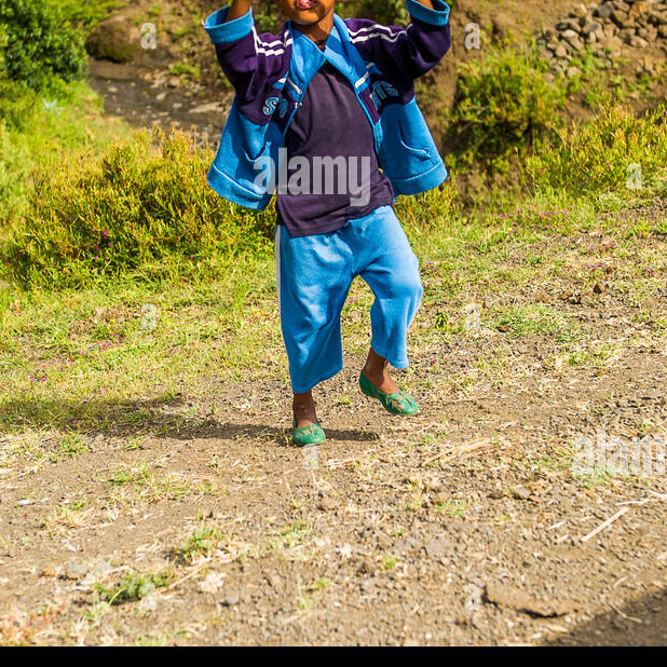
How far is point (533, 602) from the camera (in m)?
2.699
